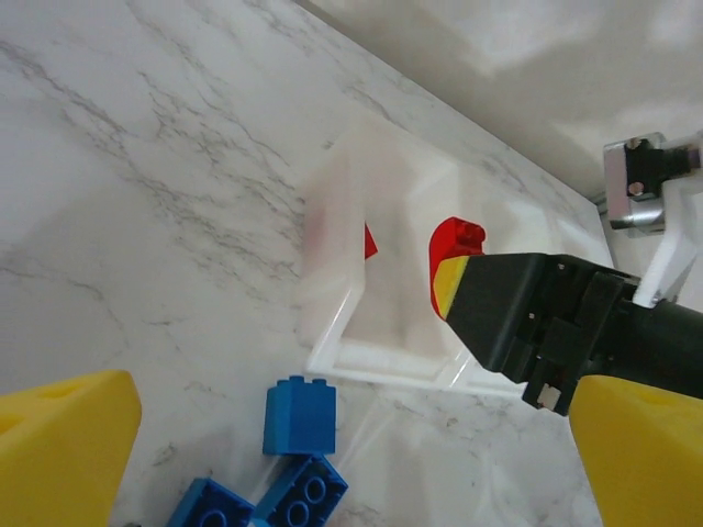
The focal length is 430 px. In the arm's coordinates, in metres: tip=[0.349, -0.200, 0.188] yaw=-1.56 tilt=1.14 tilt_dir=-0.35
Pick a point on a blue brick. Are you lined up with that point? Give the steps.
Blue brick: pixel (301, 408)
Where the gripper would land if lowered vertically: (147, 446)
Offset right in the picture ≈ 0.071 m
Offset up in the picture ≈ 0.023 m
Picture right, in the arm's axes = (cos(yaw), sin(yaw)) = (cos(-1.56), sin(-1.56)) = (0.011, -1.000)
Picture up, in the arm's axes = (-sin(yaw), cos(yaw)) = (1.000, 0.011)
Move = offset right * picture right + offset up * picture up = 0.071 * (0.011, -1.000) + 0.023 * (1.000, 0.011) = (0.024, -0.071) m
Goal = tip + move = (0.349, -0.200) + (0.024, -0.071) = (0.373, -0.271) m
Distance to move = sqrt(0.024^2 + (-0.071)^2) = 0.075 m
Lined up (within 0.02 m)? 0.075 >= 0.02, so no
